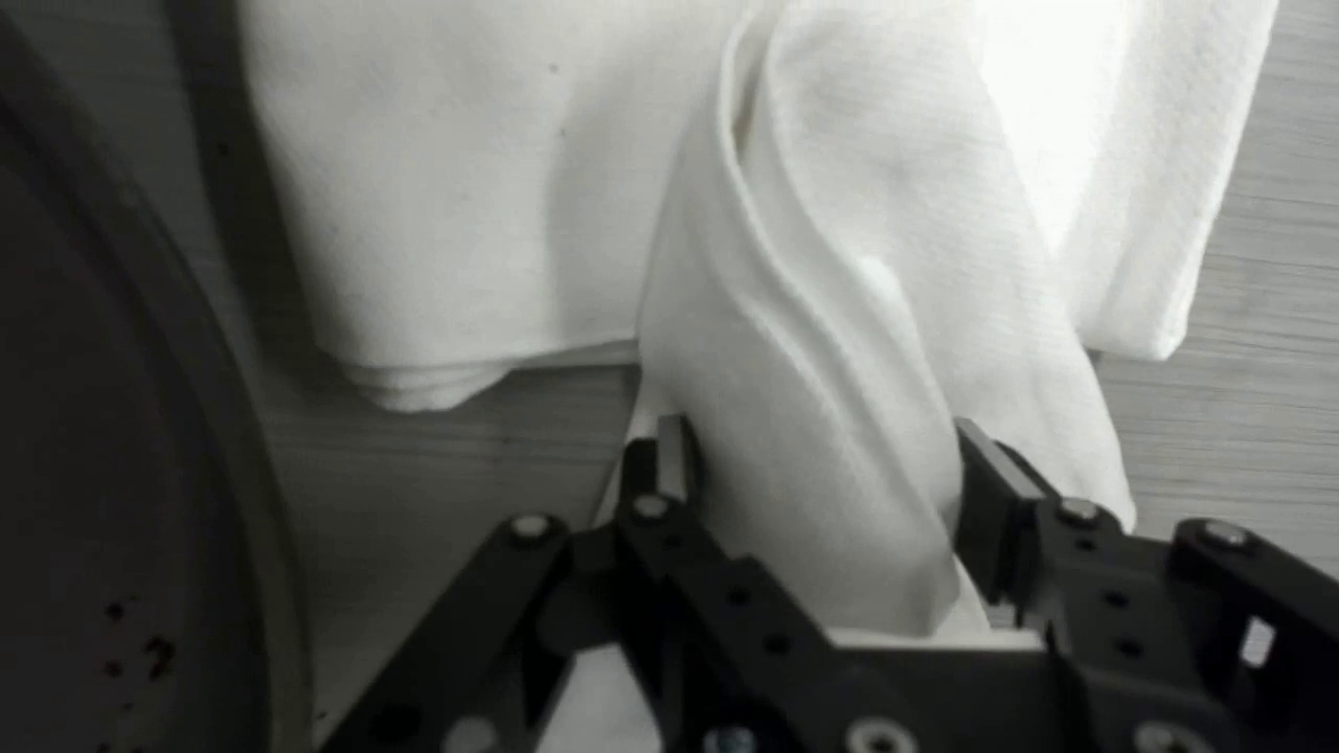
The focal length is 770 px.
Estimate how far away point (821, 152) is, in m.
0.144
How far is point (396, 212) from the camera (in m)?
0.144
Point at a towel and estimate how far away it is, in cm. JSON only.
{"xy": [866, 197], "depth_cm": 14.7}
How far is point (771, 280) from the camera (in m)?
0.134
